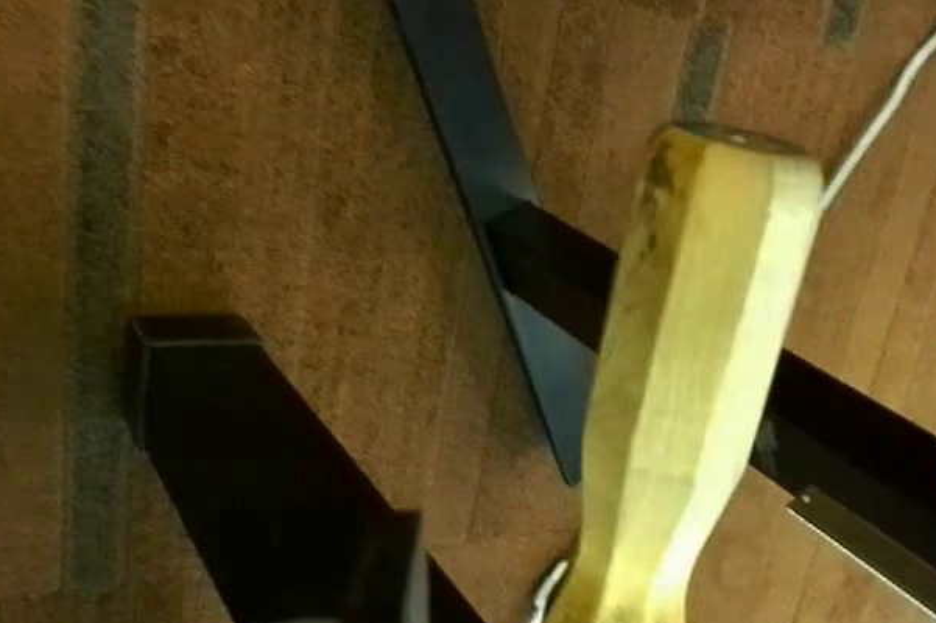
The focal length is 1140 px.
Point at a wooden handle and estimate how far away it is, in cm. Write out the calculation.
Pixel: (724, 214)
Endpoints: (591, 396), (753, 439)
Size in the image = √((753 − 591)² + (439 − 396)²) = 168 px
True size ≈ 3.3 cm
Depth = focal length × true size ÷ size in the image = 1140 × 3.3 ÷ 168 = 22.4 cm
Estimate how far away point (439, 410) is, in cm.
125.1
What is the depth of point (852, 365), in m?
1.541
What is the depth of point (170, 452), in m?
0.920
